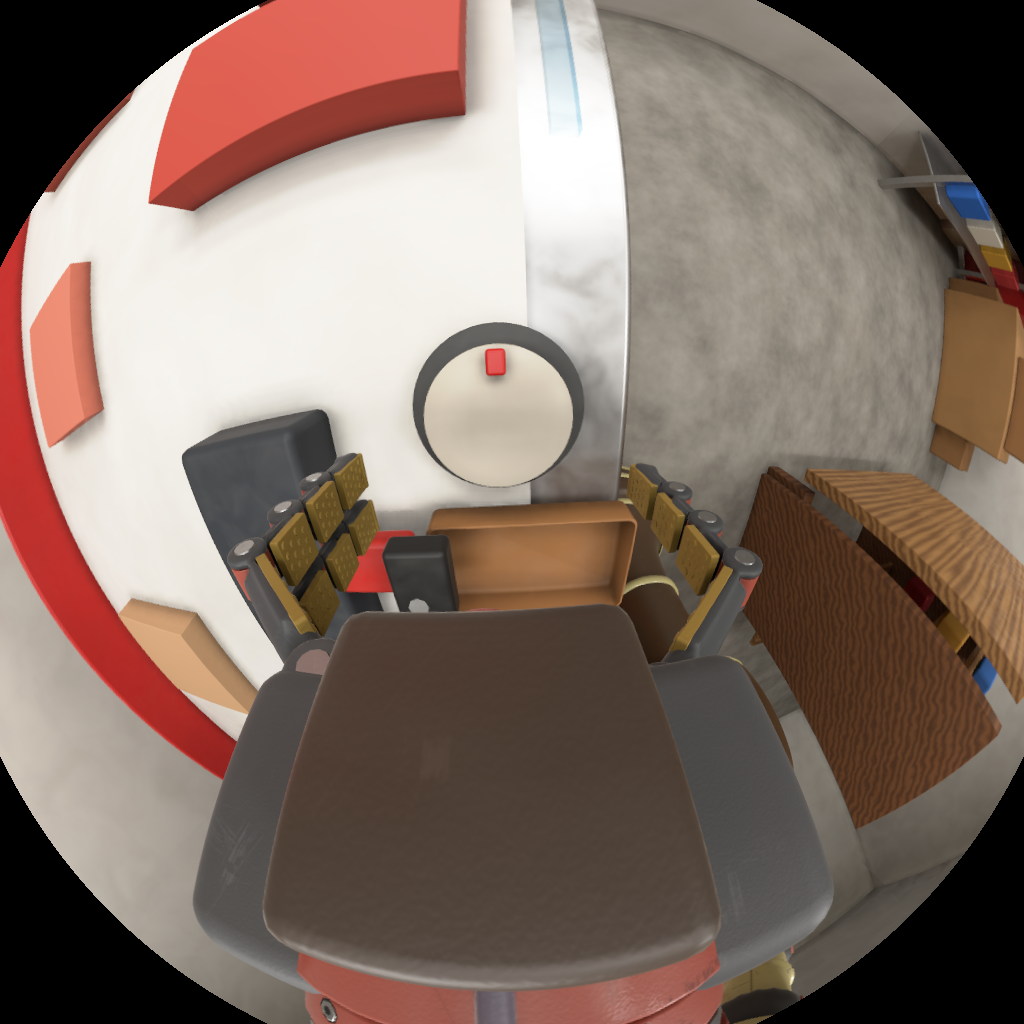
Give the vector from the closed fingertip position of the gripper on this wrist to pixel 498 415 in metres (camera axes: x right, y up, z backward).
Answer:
(-0.005, 0.067, -0.109)

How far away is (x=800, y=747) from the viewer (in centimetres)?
294.3

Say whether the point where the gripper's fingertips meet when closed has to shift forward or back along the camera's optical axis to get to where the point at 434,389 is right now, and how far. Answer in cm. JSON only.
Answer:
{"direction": "forward", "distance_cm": 10.1}

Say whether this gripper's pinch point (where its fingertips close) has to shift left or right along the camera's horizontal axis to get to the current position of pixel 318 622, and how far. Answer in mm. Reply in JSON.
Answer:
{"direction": "left", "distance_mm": 65}

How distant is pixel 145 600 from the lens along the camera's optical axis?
1.534ft

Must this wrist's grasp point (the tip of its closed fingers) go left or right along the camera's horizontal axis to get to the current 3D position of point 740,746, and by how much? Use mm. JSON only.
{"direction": "right", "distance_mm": 39}

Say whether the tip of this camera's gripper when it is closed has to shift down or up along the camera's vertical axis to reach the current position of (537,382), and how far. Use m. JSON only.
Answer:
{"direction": "up", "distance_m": 0.092}

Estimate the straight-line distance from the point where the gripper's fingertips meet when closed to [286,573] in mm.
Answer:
106

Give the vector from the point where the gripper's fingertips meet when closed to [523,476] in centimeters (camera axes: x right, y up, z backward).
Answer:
(1.7, 1.9, -14.3)

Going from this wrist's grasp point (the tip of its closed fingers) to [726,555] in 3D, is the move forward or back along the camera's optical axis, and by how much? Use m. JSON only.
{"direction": "back", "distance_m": 0.072}

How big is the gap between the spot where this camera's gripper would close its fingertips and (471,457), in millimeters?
136

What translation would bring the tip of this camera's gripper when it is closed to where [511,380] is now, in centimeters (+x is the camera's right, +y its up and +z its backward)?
(0.6, 9.3, -9.6)

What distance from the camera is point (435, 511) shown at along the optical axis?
1.203ft

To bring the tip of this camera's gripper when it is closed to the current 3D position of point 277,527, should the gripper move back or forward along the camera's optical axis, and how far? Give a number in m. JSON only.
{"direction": "back", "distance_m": 0.072}

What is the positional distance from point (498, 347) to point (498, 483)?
4.83 inches

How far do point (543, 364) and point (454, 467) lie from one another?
12.0cm

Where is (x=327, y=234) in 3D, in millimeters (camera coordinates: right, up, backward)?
(-179, 269, -219)

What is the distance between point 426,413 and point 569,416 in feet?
0.406

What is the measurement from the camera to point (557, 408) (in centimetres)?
27.8

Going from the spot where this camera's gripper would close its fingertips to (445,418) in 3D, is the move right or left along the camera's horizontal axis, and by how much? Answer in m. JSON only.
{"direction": "left", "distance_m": 0.050}
